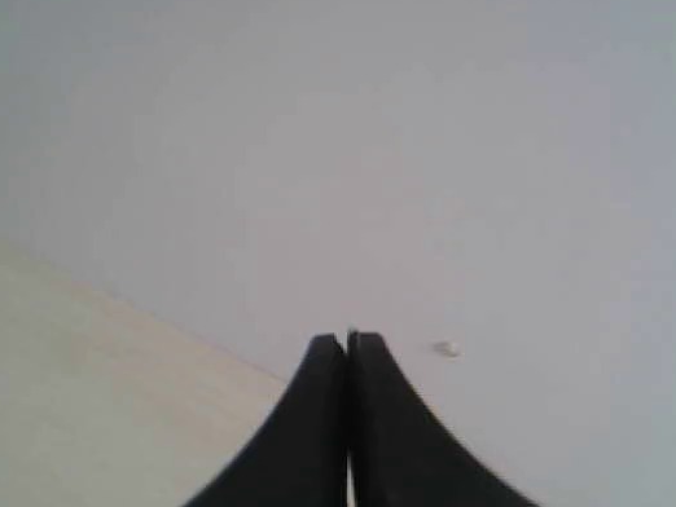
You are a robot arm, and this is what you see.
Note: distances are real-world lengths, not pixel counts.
how far away is point (567, 298) from point (267, 117)
Roughly is fine. Say it as you would aloud.
Fourteen inches
Compute the depth of point (478, 142) in camera coordinates. Roughly is fine. Say it as you would aloud.
Twenty-four inches
What depth does the camera see point (267, 117) at? Roughly is fine. Say it as you would aloud.
Twenty-four inches
Give the 3D distance separating point (478, 142) and point (512, 483). Roughly is fine. Say it as you would aloud.
Fifteen inches
What's the range from the camera to point (215, 104)? Roughly is fine. Say it as you would aloud.
Twenty-four inches
Looking at this photo, what's the depth of point (386, 378)? Roughly is fine. Say it as you would aloud.
Four inches
